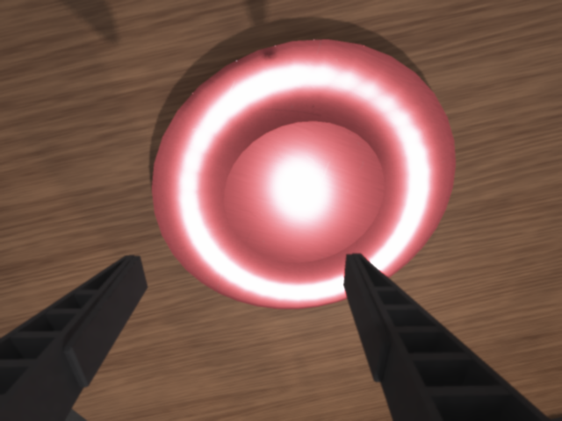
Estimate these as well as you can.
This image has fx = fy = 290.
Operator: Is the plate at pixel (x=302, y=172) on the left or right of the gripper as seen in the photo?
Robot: right
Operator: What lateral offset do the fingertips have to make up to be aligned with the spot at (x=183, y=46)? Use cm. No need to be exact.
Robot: left by 4 centimeters
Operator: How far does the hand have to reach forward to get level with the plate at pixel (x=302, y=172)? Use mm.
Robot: 110 millimeters
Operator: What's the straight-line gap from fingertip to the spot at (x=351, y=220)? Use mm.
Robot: 143 millimeters
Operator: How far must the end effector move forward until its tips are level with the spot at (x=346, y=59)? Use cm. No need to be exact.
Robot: 9 centimeters
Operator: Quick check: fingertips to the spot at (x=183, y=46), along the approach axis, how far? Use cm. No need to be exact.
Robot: 10 centimeters
